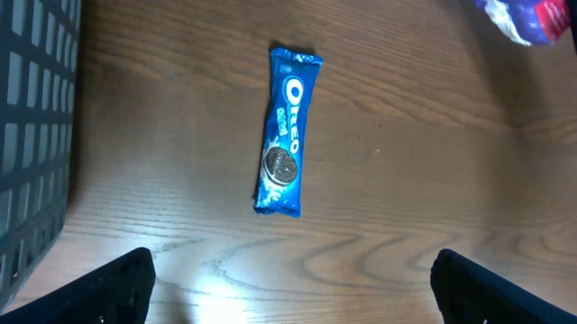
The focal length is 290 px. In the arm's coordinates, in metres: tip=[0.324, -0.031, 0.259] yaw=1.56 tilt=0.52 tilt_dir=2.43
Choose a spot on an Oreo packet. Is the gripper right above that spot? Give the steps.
Oreo packet: pixel (295, 67)
Going straight down, the gripper lands at: (211, 175)
Offset right in the picture: about 0.093 m
Offset up in the picture: about 0.129 m
Picture right, in the arm's axes = (cos(yaw), sin(yaw)) = (cos(1.56), sin(1.56)) = (0.011, 1.000)
Picture up, in the arm's axes = (-sin(yaw), cos(yaw)) = (-1.000, 0.011)
Move = offset right * picture right + offset up * picture up = 0.093 * (0.011, 1.000) + 0.129 * (-1.000, 0.011) = (-0.128, 0.094) m
Goal = tip + move = (0.324, -0.031) + (-0.128, 0.094) = (0.196, 0.063) m
Length of the move = sqrt((-0.128)^2 + 0.094^2) = 0.159 m
Lined up (within 0.02 m)? 0.159 >= 0.02, so no
